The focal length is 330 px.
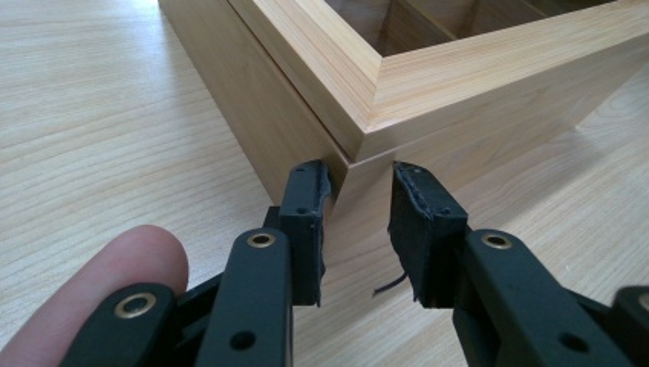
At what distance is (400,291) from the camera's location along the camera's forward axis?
153mm

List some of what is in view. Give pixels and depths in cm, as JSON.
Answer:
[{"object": "box", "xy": [427, 92], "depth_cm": 8.9}]

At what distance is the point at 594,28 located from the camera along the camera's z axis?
0.457 feet

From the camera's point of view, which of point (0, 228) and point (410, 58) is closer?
point (410, 58)

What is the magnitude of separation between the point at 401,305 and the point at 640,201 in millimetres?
188

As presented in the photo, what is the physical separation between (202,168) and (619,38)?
7.71 inches

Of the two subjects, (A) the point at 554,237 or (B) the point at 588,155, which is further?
(B) the point at 588,155

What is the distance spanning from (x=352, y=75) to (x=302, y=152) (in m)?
0.031

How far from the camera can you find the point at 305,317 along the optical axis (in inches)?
5.51

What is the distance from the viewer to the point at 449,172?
5.90 inches

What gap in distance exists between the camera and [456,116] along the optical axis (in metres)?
0.098

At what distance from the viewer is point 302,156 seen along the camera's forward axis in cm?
10.9

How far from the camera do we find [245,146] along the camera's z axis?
173 millimetres

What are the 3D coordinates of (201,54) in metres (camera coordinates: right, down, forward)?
(-0.070, -0.074, 0.188)

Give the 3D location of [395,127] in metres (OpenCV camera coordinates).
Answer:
(0.018, -0.014, 0.082)

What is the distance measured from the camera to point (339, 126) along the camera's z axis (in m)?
0.085

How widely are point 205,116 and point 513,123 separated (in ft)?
0.519
